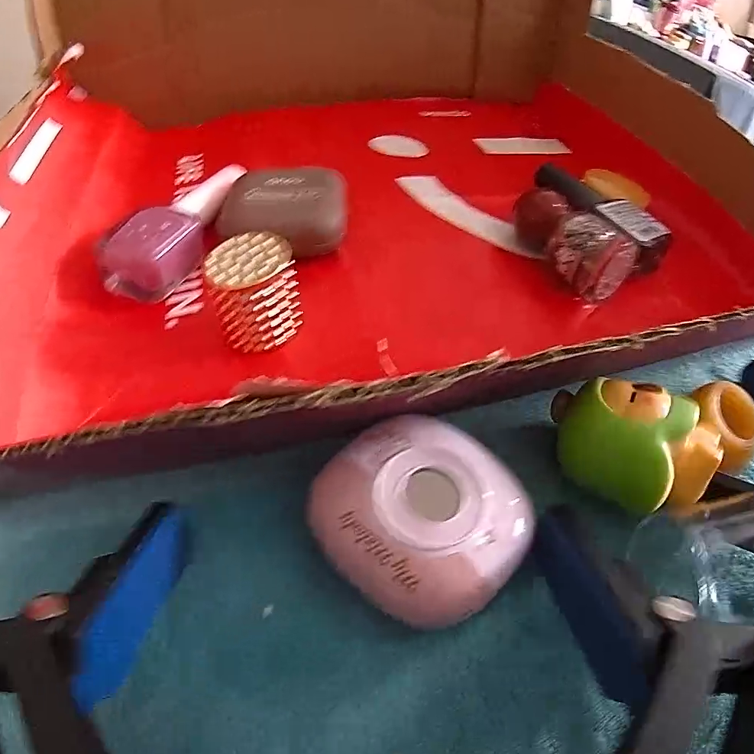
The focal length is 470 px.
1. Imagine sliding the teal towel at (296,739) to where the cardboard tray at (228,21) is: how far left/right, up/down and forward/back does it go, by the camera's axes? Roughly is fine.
7 cm to the left, 31 cm up, 14 cm forward
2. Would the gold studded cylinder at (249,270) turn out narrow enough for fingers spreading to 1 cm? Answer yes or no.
no
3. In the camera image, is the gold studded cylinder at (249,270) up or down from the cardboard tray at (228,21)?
down
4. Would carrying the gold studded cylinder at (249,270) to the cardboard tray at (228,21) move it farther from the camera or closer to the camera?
farther
